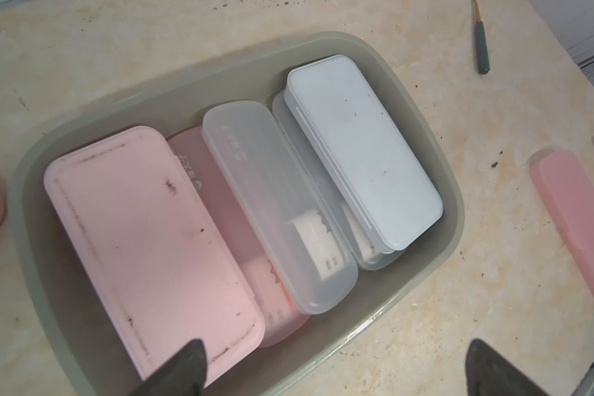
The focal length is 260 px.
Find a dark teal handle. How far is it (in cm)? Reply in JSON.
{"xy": [481, 51], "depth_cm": 39.9}
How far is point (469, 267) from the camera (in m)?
0.325
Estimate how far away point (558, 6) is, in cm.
46.6
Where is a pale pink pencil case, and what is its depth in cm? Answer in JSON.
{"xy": [168, 283], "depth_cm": 20.4}
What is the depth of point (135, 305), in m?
0.195
